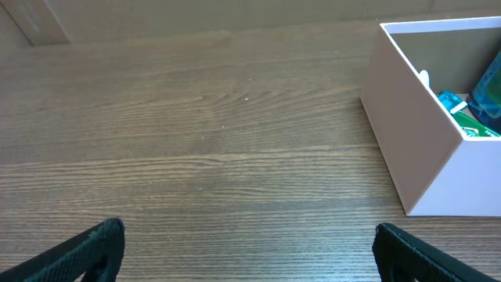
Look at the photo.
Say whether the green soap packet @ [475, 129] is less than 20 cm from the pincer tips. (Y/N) N
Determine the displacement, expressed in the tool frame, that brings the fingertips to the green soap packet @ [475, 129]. 23.5 cm to the right, 3.2 cm down, 17.3 cm forward
